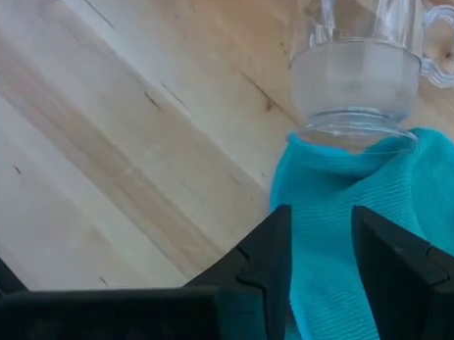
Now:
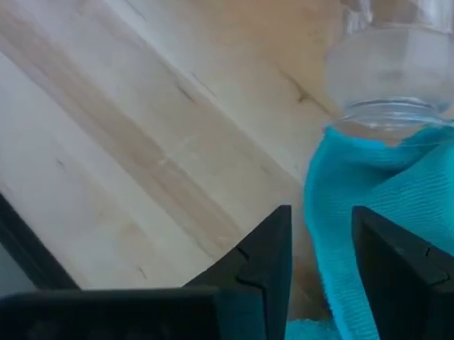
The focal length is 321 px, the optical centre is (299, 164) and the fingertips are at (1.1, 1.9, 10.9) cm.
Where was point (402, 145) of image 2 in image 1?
[365, 153]
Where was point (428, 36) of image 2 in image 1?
[384, 50]
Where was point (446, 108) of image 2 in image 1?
[403, 118]
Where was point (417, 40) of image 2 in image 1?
[373, 54]
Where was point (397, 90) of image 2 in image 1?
[356, 101]
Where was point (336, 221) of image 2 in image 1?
[301, 228]
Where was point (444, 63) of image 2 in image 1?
[400, 76]
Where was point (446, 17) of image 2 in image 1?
[402, 31]
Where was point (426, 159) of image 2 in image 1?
[386, 166]
